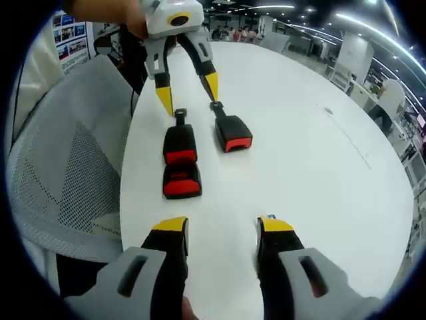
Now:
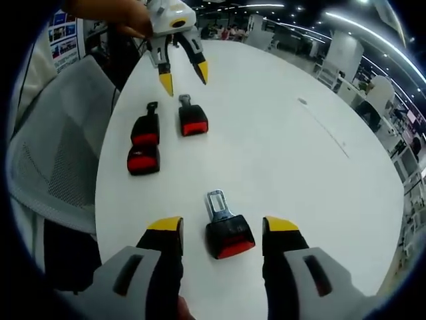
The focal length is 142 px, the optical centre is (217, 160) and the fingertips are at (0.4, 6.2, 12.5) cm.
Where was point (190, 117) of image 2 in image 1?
[232, 131]
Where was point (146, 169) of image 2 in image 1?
[187, 193]
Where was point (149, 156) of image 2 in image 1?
[192, 179]
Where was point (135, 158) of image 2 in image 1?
[175, 181]
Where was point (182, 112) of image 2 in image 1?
[219, 123]
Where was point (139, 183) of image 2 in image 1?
[179, 209]
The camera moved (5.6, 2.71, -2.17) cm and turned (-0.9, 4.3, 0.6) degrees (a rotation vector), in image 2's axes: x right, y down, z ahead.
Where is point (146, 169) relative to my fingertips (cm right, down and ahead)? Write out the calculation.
In image 1: (187, 193)
Lens distortion: too large to triangulate
Estimated depth ≈ 19.0 cm
Right of the camera ≈ -10.4 cm
Down from the camera ≈ 1.3 cm
From the fingertips = (right, down, depth) − fingertips = (-10.4, 1.3, 19.0) − (0.4, 6.2, 12.5) = (-10.8, -4.9, 6.5) cm
Would closing now pinch that exact spot? no
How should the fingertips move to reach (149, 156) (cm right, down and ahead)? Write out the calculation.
In image 1: (192, 179)
Lens distortion: too large to triangulate
Estimated depth ≈ 18.9 cm
Right of the camera ≈ -9.8 cm
Down from the camera ≈ -0.5 cm
From the fingertips = (right, down, depth) − fingertips = (-9.8, -0.5, 18.9) − (0.4, 6.2, 12.5) = (-10.2, -6.7, 6.4) cm
Would closing now pinch that exact spot? no
